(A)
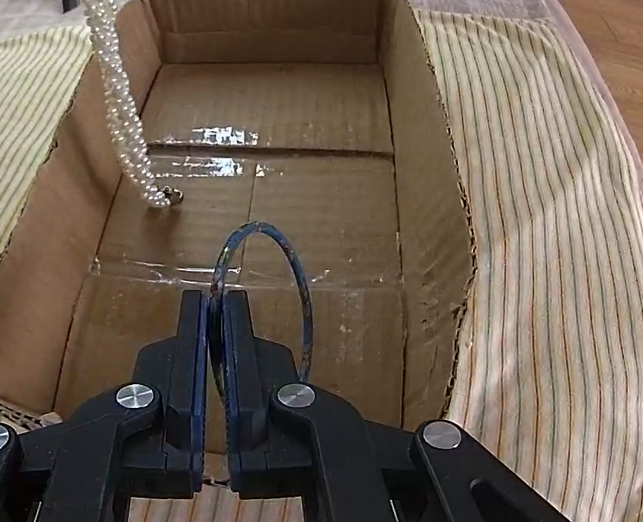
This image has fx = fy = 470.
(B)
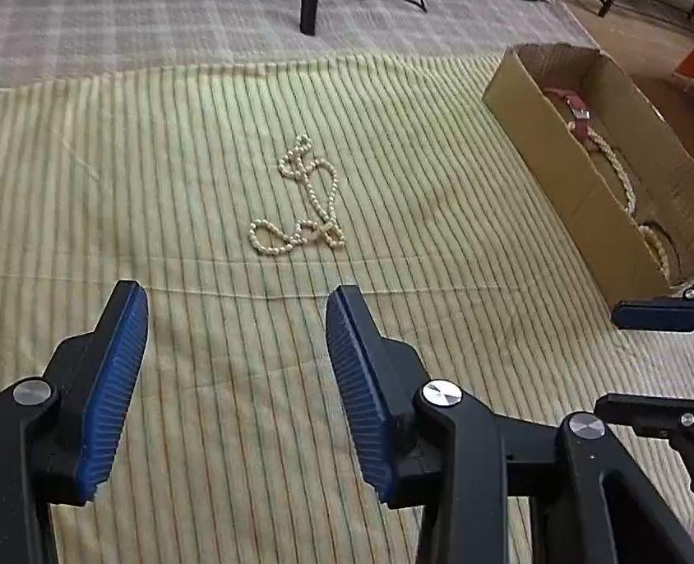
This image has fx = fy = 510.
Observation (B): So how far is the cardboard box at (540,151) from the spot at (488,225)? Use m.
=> About 0.092 m, straight-line.
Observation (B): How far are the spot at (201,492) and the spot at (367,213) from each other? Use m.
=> approx 0.201 m
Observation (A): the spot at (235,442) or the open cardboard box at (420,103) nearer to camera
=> That's the spot at (235,442).
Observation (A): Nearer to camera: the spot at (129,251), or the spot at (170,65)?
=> Looks like the spot at (129,251).
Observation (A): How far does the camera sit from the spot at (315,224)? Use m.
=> 0.233 m from the camera.
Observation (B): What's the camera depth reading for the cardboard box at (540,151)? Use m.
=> Maybe 0.395 m.
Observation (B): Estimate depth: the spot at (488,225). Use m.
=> I'd estimate 0.366 m.
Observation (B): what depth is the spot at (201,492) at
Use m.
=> Roughly 0.225 m.
